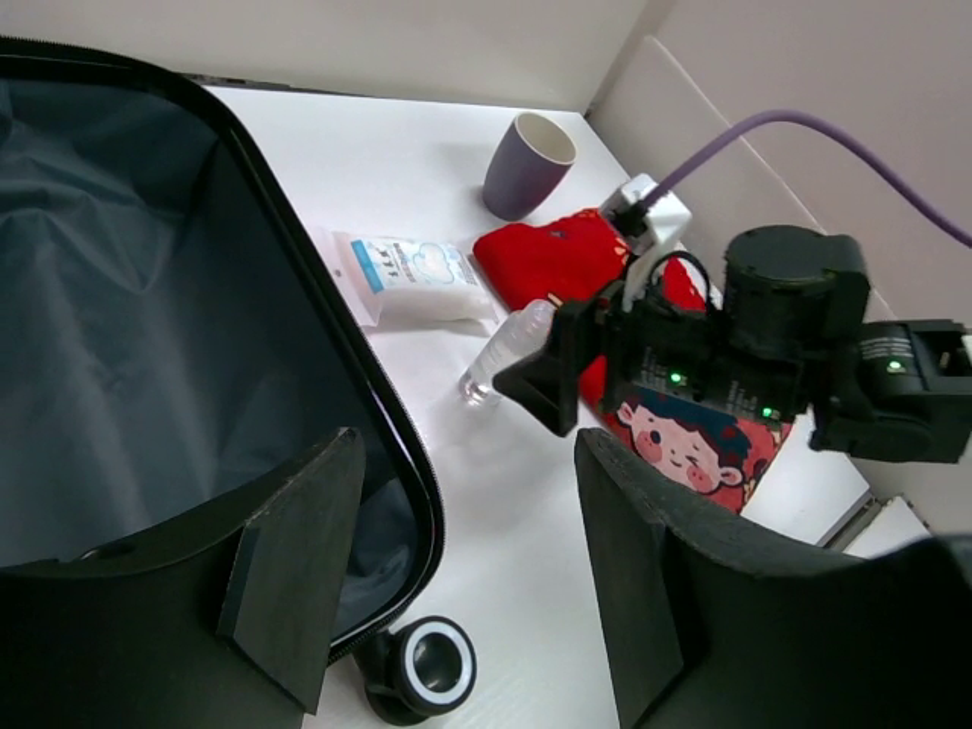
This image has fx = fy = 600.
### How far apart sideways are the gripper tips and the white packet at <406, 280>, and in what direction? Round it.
Left 0.07 m.

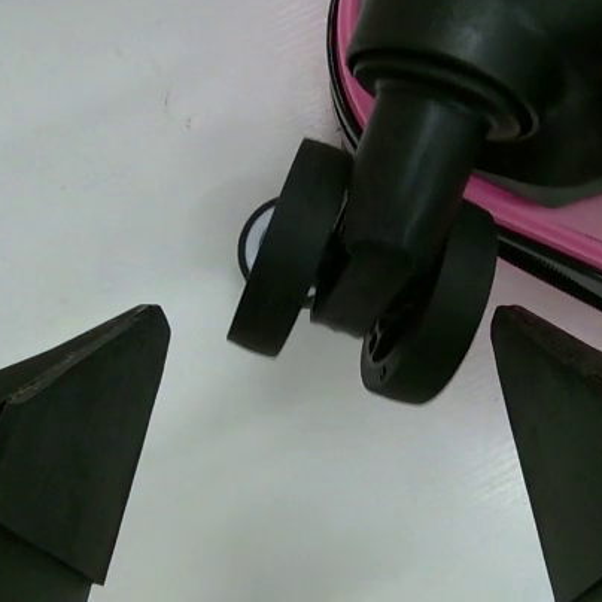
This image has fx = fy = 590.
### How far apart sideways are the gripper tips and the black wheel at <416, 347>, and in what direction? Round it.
Right 0.02 m.

